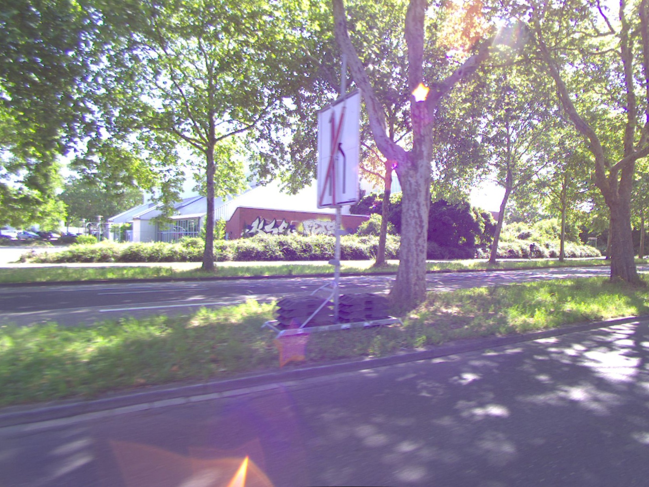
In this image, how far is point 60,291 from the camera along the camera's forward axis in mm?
10250

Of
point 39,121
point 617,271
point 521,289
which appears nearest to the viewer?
point 521,289

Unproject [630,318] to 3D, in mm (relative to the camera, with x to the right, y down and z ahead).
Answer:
(6176, 1452, 7637)

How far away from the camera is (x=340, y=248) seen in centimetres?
3061

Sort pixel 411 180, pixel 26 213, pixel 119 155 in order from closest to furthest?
1. pixel 411 180
2. pixel 119 155
3. pixel 26 213

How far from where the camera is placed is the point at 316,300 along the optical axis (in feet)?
19.8

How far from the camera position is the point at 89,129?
1838 centimetres

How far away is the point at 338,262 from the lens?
23.5 metres

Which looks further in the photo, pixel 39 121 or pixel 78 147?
pixel 78 147

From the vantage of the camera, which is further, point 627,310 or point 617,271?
point 617,271

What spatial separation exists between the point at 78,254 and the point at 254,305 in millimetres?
20510

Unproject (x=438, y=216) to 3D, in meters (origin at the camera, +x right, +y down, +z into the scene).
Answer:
(11.52, -2.57, 39.65)

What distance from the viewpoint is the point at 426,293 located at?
8.23 meters

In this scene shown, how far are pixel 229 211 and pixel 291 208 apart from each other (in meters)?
6.06

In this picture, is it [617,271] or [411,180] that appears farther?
[617,271]

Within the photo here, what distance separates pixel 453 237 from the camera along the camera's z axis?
39.9 metres

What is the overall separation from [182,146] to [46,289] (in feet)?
48.7

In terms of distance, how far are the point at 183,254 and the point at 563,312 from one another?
22541 mm

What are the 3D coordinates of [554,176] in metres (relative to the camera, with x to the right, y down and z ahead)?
(20.09, -5.60, 33.57)

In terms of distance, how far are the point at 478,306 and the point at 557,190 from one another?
113 ft

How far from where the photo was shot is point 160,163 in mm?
22212

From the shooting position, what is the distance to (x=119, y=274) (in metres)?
15.6

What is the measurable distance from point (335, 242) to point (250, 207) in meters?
7.98
